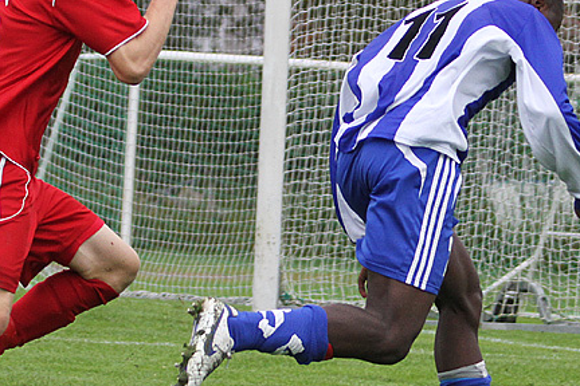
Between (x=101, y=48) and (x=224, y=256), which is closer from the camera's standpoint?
(x=101, y=48)

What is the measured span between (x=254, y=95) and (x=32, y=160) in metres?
17.1

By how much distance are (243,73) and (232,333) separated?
1773 centimetres

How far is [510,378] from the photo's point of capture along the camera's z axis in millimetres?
14875

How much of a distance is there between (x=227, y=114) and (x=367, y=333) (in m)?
17.5

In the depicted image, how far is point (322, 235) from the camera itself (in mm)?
21992

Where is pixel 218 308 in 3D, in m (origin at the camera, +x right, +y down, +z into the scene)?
(-0.20, 0.32, 7.52)

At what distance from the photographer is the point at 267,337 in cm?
756

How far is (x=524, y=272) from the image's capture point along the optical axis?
857 inches

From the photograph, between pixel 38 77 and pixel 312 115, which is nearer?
pixel 38 77

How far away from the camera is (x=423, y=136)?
26.4 ft

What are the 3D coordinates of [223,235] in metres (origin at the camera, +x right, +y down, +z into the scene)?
(-0.60, 0.38, 24.51)

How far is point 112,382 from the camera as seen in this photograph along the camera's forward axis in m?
12.9

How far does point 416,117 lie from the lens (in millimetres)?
8108

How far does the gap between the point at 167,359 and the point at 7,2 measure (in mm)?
7039

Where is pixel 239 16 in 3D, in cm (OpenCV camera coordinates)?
(-52, -182, 2809)

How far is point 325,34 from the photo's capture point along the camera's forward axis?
21.8 metres

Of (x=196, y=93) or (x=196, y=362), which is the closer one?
(x=196, y=362)

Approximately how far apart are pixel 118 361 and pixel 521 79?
21.7 feet

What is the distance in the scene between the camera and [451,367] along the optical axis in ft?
28.1

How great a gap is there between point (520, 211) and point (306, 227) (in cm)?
175
